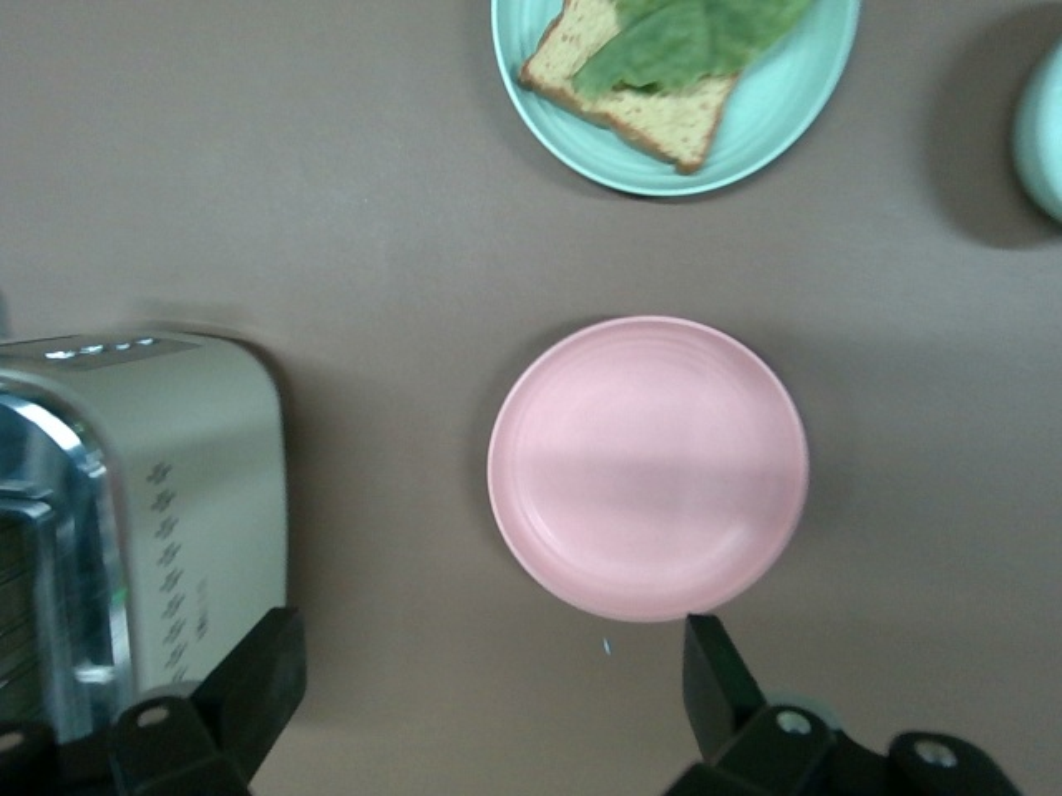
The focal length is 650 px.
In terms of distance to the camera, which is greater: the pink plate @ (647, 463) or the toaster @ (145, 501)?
It's the pink plate.
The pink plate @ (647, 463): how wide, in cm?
Maybe 20.4 cm.
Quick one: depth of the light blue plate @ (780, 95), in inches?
About 14.6 in.
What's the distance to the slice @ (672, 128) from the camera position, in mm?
Roughly 365 mm.
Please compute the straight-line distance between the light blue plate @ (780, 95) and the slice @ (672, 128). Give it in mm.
~68 mm
